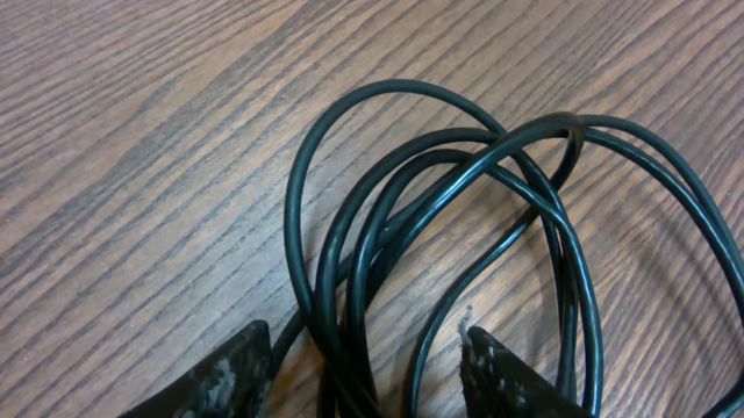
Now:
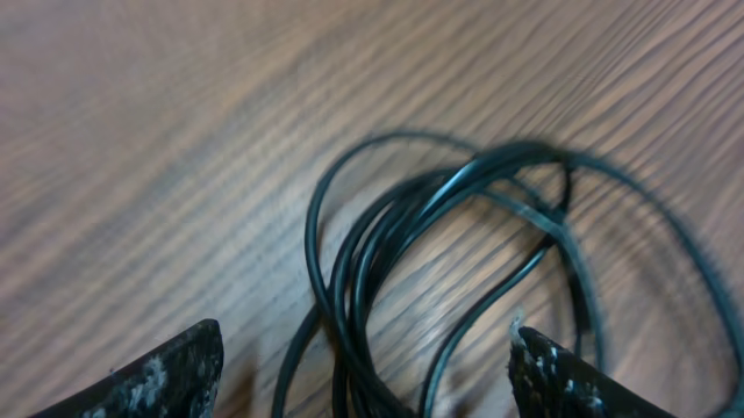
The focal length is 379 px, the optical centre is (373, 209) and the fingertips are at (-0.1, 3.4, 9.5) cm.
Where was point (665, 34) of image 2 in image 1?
[669, 7]
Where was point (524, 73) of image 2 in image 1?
[525, 44]
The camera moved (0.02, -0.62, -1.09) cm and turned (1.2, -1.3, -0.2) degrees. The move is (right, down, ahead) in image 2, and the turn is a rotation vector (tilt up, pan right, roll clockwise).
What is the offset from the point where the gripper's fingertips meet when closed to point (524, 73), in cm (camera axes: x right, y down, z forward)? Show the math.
Match in image 1: (525, 44)
Lens distortion: small
Corrected for the turn = (525, 44) rotated by (-1.2, 1.3, 0.2) degrees = (534, 52)
Parallax in y = 52 − 73 = -21 px
Pixels from centre = 52 − 209 = -157 px
Depth = (focal length × move down − pixels from centre × move ahead) ÷ parallax = (379 × (-0.62) − (-157) × (-1.09)) ÷ (-21) = (-234.98 − 171.13) ÷ (-21) = -406.11 ÷ (-21) = 19.3 cm
Right of the camera = (x − centre x) × depth ÷ focal length = (524 − 373) × 19.3 ÷ 379 = 7.7 cm
Down from the camera = (y − centre y) × depth ÷ focal length = (73 − 209) × 19.3 ÷ 379 = -6.9 cm
Offset = (right, down, depth) − fingertips = (7.7, -6.9, 19.3) − (-0.1, 3.4, 9.5) = (7.8, -10.3, 9.8) cm
Between the fingers? no
